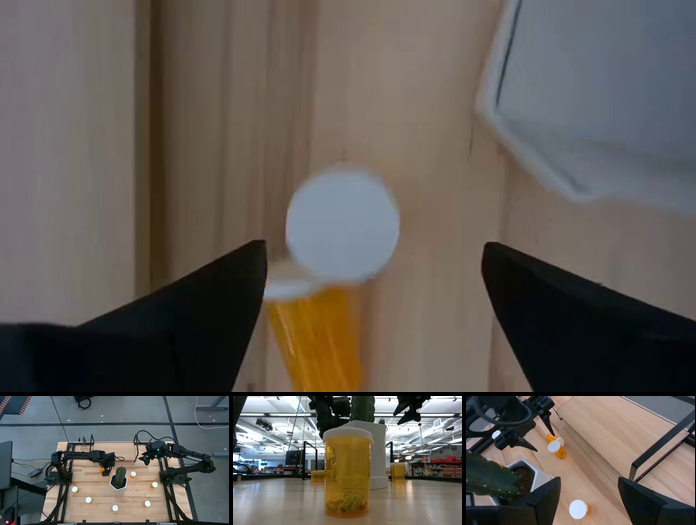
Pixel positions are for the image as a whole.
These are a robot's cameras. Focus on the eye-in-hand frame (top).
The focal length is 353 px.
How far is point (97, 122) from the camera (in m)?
0.155
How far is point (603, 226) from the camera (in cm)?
20.8
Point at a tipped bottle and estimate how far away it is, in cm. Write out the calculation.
Location: (314, 331)
Opposite edges: (277, 343), (358, 338)
Apparent span = sqrt((358 - 277)**2 + (343 - 338)**2) = 81 px
Real span ~ 4.8 cm
Depth = focal length * real span / apparent span = 353 * 4.8 / 81 = 20.9 cm
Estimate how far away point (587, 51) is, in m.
0.179
